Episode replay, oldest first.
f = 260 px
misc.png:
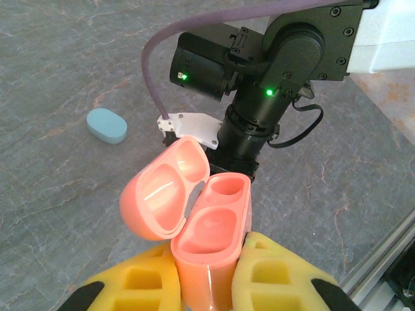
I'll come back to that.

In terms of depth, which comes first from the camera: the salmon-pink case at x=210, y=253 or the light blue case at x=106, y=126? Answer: The salmon-pink case.
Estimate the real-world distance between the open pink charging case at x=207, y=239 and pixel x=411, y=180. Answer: 26.0 in.
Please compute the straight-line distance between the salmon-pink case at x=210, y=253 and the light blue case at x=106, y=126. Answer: 13.1 in.
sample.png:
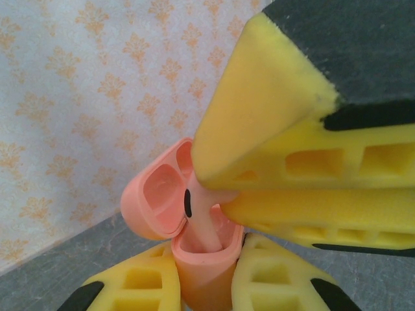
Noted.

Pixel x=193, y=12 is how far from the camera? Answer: 22.5 in.
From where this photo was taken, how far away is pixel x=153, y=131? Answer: 24.3 in.
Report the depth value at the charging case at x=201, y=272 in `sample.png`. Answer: 2.8 in.
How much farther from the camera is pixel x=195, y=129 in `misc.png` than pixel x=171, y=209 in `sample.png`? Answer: 9.2 in.
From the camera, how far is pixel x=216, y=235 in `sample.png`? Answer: 3.1 in.
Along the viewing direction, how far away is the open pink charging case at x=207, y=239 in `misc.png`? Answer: 3.1 in.
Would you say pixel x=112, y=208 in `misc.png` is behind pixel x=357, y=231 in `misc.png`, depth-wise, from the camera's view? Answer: No.
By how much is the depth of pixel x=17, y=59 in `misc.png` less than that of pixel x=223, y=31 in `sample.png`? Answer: 9.5 in.
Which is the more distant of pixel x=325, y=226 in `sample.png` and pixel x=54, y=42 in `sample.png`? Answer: Pixel x=54, y=42 in `sample.png`.
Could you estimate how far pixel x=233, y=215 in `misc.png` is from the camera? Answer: 3.4 in.
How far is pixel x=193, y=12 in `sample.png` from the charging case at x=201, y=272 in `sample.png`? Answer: 24.2 in.
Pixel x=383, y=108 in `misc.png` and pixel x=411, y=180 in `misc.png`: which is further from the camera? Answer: Pixel x=383, y=108 in `misc.png`.
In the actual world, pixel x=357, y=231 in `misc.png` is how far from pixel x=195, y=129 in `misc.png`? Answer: 13.7 in.
